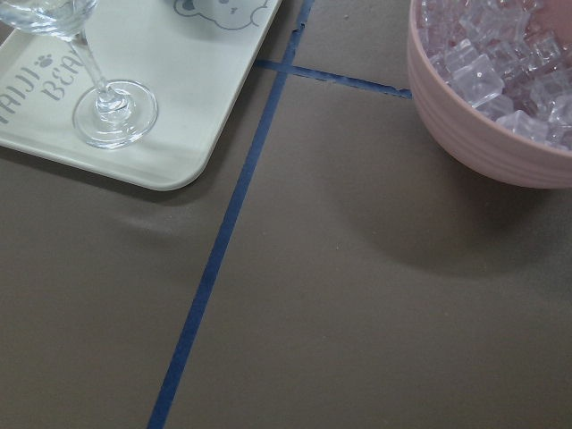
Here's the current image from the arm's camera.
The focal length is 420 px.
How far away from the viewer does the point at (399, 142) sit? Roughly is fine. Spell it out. thirteen inches
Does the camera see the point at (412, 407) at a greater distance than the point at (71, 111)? no
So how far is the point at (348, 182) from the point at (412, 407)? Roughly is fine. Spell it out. six inches
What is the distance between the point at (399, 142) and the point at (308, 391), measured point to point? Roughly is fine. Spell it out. eight inches
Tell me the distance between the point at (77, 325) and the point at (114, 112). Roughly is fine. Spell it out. seven inches
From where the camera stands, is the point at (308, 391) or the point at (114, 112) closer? the point at (308, 391)
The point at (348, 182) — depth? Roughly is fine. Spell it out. thirteen inches
